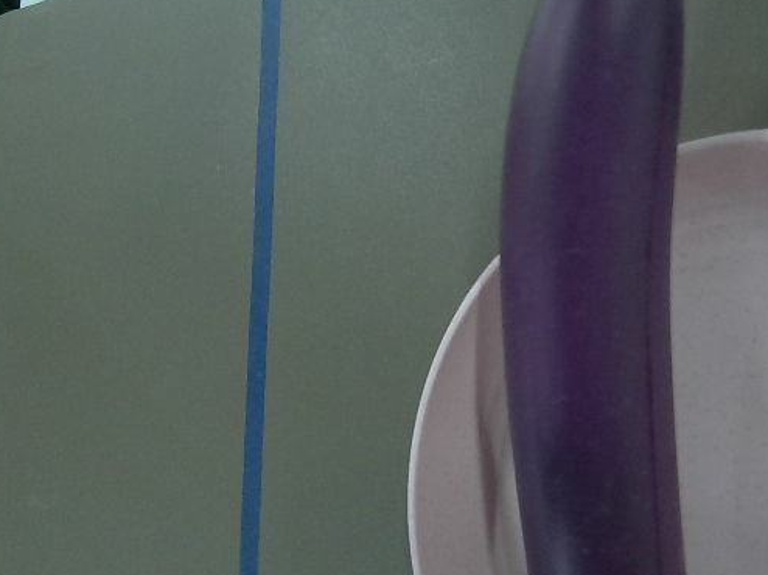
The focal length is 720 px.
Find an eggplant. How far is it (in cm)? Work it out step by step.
Location: (596, 98)
Opposite edges: (501, 268), (669, 266)
Apparent size = √((669 - 501)² + (268 - 266)²) = 168 px
Real size ≈ 3.9 cm
Distance from the camera = focal length × real size / apparent size = 720 × 3.9 / 168 = 16.7 cm
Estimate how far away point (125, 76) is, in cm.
35.2
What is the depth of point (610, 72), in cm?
15.3
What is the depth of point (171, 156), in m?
0.331
